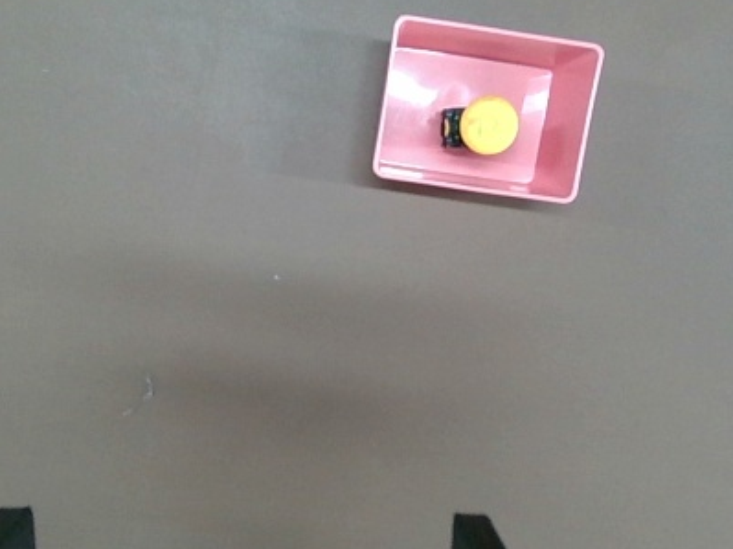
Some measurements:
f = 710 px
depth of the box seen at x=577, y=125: 515 mm
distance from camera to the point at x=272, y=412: 585 mm
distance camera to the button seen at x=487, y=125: 464 mm
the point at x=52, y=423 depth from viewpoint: 564 mm
